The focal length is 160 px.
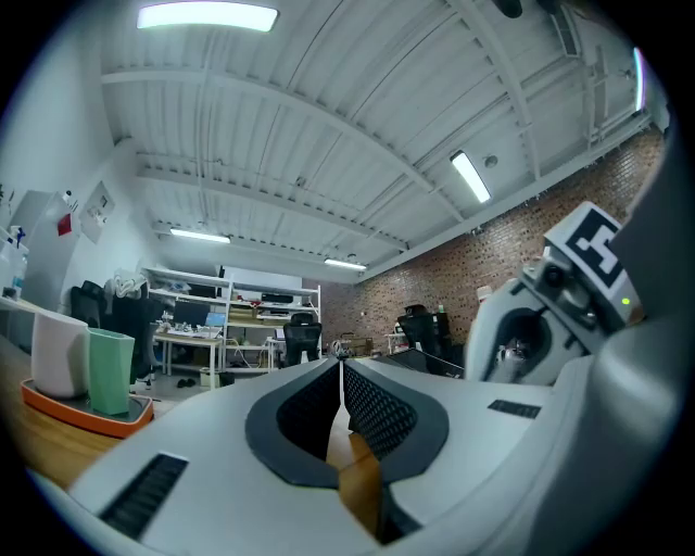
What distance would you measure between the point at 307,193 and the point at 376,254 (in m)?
2.804

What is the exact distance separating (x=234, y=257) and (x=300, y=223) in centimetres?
216.7

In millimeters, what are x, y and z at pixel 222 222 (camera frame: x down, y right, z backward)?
(-1164, -2623, -2888)

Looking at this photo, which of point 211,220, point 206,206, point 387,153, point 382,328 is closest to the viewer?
point 387,153

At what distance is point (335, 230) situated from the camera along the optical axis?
360.0 cm

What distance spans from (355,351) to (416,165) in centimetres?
512.9

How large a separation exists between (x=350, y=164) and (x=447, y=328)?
3570mm

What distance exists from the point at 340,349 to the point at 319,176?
4.888 meters

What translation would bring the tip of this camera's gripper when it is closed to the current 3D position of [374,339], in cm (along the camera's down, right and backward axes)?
(189.9, 86.1, -478.3)

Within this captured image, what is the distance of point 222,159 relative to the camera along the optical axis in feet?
5.416

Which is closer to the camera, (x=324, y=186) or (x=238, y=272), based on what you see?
(x=324, y=186)

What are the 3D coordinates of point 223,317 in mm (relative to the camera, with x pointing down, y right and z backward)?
(667, -2013, -2277)

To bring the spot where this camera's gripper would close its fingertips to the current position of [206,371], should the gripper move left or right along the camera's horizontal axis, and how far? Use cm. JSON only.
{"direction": "left", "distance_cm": 207.4}

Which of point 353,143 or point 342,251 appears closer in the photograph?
point 353,143

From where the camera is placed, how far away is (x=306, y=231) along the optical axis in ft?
11.716

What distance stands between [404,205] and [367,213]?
28.89 inches

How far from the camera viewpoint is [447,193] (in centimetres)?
259.1

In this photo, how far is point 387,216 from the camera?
3.219 meters

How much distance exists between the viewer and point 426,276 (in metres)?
3.758

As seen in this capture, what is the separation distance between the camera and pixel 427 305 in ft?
11.838

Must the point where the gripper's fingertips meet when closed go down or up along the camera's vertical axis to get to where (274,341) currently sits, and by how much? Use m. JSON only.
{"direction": "down", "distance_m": 1.171}

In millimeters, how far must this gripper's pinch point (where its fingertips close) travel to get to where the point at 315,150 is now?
2453

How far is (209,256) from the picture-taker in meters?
3.497

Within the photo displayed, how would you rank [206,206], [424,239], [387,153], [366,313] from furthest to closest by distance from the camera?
[366,313] > [424,239] > [206,206] > [387,153]

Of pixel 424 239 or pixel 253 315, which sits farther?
pixel 424 239

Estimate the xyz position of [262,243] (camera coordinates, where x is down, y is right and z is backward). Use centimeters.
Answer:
(-83.2, -209.9, -379.9)

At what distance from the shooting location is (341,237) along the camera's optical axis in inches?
152.16
